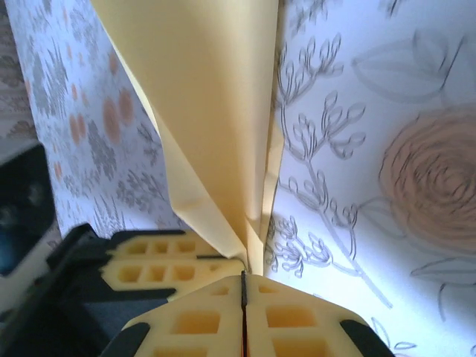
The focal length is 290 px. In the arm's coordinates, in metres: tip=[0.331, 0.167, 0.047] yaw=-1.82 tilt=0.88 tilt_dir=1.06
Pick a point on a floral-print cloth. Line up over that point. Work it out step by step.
Floral-print cloth: pixel (366, 65)
Where the gripper would land: (312, 252)
Gap right in the image ~ 0.019 m
Gap up in the image ~ 0.069 m
Image right, in the arm's axes = (cos(yaw), sin(yaw)) = (cos(-1.82), sin(-1.82)) = (-0.247, -0.969)
Image up, in the arm's axes = (-sin(yaw), cos(yaw)) = (0.969, -0.247)
Move = gap right * image right + gap up * image up = 0.019 * (-0.247, -0.969) + 0.069 * (0.969, -0.247) = (0.062, -0.035) m
Target = tip + move = (0.331, 0.167) + (0.062, -0.035) = (0.393, 0.132) m
Length of the move = sqrt(0.062**2 + (-0.035)**2) = 0.071 m
Lined up to begin with (within 0.02 m)? 0.071 >= 0.02, so no
